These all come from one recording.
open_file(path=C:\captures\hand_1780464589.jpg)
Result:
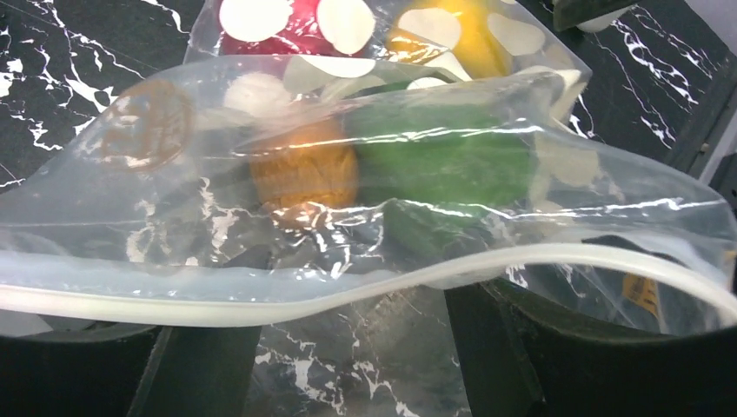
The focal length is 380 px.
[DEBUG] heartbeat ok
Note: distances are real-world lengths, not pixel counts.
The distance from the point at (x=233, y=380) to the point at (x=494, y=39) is 6.9 inches.
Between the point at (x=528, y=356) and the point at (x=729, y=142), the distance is 16.9 inches.
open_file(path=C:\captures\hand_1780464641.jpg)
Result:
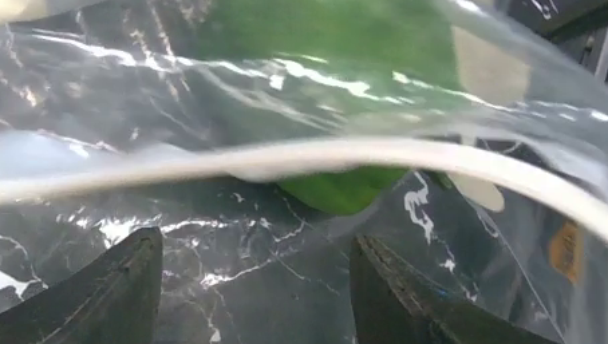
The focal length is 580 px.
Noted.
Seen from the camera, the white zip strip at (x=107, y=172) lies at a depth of 6.9 inches.
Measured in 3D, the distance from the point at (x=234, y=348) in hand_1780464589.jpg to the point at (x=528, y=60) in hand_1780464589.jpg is 6.7 inches.
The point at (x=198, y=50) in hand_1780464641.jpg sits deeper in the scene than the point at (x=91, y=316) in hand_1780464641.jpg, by 4.1 inches.
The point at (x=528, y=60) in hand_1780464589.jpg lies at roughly 6.8 inches from the camera.
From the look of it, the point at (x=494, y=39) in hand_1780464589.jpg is 6.8 inches from the camera.
